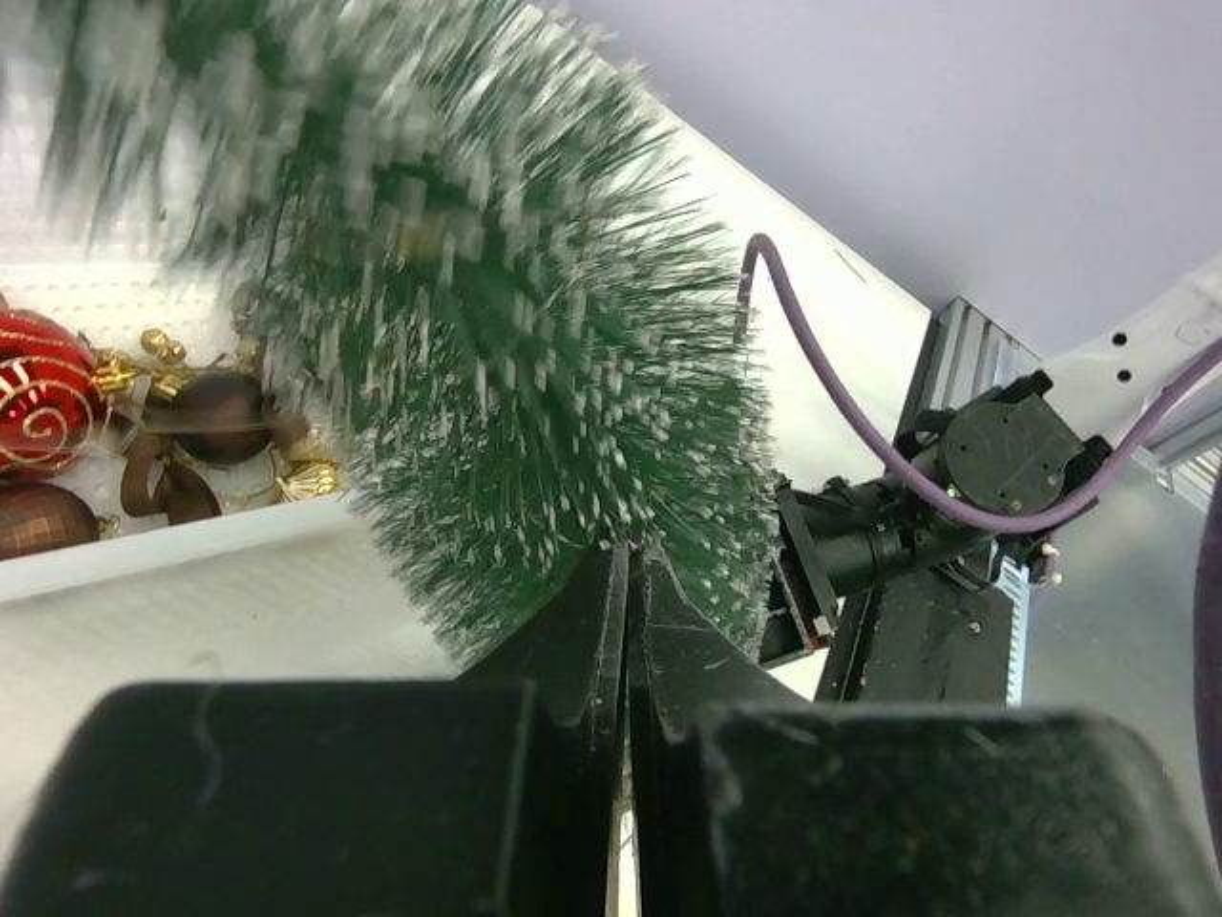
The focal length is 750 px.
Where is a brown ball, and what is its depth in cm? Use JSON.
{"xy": [44, 516], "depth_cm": 29.8}
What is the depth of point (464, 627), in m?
0.167
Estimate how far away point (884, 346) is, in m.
0.738
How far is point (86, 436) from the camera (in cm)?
32.6
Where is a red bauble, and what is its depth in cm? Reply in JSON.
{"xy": [52, 405], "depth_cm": 30.9}
